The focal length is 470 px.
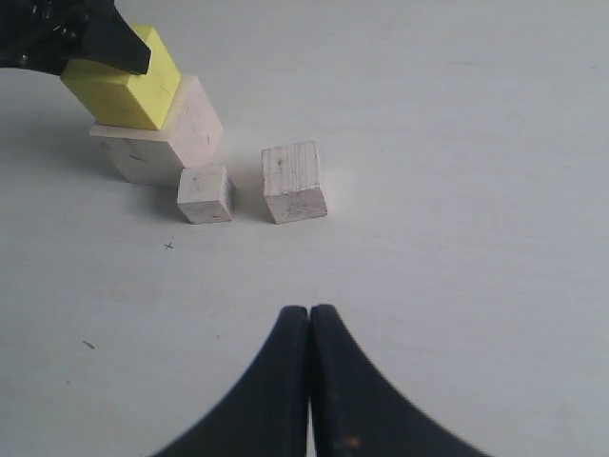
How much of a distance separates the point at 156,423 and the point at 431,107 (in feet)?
1.214

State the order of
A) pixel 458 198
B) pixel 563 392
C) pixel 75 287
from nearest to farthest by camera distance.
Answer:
pixel 563 392, pixel 458 198, pixel 75 287

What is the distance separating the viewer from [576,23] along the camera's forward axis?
0.483 meters

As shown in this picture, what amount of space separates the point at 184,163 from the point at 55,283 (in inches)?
6.60

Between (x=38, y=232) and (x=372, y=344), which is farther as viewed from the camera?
(x=38, y=232)

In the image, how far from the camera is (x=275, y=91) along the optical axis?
515mm

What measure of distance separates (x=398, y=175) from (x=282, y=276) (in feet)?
0.462

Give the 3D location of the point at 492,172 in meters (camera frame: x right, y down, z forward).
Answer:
(0.167, -0.032, 0.414)

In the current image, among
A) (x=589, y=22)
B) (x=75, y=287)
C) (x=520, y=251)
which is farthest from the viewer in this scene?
(x=589, y=22)

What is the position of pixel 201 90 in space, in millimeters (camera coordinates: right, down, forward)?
(-97, -114, 450)

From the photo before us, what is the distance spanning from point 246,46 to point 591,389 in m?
0.477

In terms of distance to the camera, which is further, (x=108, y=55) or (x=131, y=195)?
(x=131, y=195)

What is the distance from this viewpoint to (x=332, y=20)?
55.6 centimetres

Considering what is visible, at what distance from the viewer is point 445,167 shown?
1.396 feet

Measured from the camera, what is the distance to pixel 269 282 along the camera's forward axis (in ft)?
1.320

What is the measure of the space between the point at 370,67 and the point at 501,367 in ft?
1.059

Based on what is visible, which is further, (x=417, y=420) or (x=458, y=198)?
(x=458, y=198)

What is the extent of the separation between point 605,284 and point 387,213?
6.66 inches

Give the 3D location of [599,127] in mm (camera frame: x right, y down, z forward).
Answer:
(261, -73, 416)

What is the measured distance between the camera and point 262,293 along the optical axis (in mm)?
399

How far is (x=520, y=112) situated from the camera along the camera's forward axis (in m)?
0.440

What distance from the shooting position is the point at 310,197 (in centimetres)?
39.6

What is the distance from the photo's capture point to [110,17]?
1.057 ft
